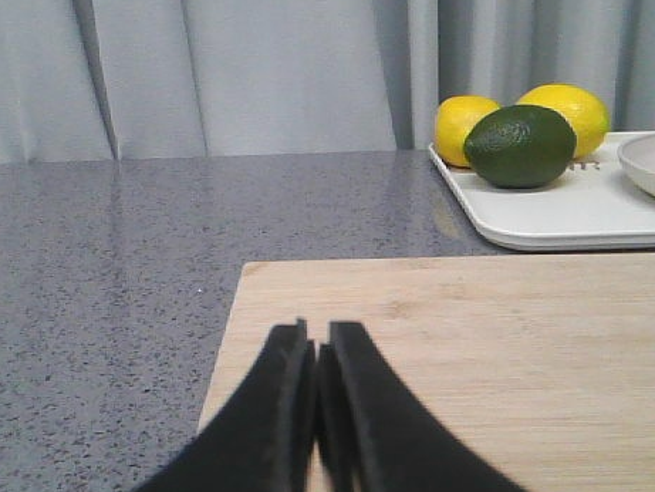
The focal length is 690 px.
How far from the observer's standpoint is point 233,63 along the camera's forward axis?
0.66 m

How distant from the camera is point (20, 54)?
639 mm

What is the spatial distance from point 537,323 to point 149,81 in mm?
469

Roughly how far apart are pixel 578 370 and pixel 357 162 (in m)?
0.40

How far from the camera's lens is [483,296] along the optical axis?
1.136ft

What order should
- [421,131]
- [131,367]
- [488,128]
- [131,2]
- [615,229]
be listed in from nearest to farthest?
[131,367], [615,229], [488,128], [131,2], [421,131]

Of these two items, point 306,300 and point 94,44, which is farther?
point 94,44

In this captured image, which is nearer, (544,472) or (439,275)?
(544,472)

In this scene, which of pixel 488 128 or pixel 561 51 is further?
pixel 561 51

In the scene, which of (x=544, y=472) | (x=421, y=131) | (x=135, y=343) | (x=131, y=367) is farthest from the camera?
(x=421, y=131)

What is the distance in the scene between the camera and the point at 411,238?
1.531 feet

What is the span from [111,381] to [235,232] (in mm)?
191

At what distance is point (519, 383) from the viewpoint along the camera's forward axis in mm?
276

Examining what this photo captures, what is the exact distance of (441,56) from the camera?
700mm

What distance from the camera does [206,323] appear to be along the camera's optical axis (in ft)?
1.19

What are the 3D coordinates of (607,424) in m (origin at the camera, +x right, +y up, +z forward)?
(0.098, -0.062, 0.251)

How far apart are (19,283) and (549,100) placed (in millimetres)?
449

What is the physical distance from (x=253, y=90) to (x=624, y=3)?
1.238 ft

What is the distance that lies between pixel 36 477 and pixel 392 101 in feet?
1.72

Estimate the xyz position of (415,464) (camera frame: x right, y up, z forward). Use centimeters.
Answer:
(0.9, -2.3, 7.5)

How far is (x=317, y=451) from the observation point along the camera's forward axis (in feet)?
0.38

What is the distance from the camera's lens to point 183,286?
0.41 meters

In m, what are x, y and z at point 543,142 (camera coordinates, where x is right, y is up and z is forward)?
(0.161, 0.077, 0.521)
